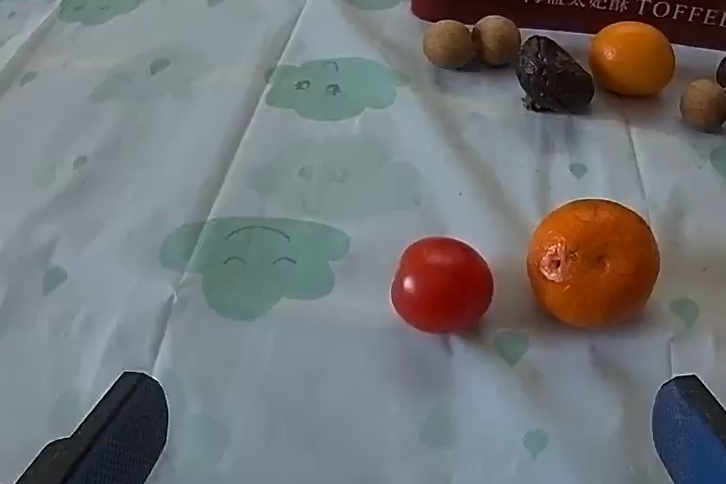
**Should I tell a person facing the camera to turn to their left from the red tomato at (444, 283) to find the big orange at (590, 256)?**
Yes

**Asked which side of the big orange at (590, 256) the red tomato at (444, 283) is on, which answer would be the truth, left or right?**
Left

